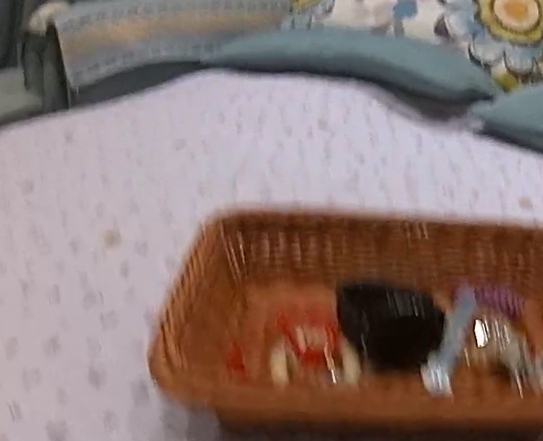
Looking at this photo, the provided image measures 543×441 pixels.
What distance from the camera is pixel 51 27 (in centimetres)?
100.8

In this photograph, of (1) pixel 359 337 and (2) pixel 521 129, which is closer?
(1) pixel 359 337

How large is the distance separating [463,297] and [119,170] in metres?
0.472

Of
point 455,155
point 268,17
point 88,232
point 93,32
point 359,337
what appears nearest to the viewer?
point 359,337

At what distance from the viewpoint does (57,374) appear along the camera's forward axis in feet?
0.961

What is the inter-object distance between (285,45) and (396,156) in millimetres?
464

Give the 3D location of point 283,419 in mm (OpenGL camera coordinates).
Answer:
(4, -109, -254)

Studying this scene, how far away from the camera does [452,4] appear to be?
952 millimetres

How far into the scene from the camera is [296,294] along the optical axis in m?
0.362

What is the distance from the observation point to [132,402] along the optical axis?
27.5cm

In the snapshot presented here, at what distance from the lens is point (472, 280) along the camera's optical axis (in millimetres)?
355

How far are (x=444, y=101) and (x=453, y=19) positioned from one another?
0.231 meters

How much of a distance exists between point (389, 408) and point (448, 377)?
0.086 m

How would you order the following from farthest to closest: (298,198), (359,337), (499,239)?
(298,198), (499,239), (359,337)

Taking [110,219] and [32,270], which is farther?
[110,219]

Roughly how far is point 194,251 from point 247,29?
108.7 centimetres

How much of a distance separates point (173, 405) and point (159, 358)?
0.185 ft

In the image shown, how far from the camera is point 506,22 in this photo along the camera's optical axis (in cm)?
89.6

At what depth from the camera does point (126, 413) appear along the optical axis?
0.266 metres

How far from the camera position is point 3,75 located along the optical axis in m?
1.620

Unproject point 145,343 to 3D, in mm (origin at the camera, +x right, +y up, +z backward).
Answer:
(-89, -81, -327)

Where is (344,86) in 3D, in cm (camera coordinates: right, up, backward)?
(12.7, 25.8, -90.7)
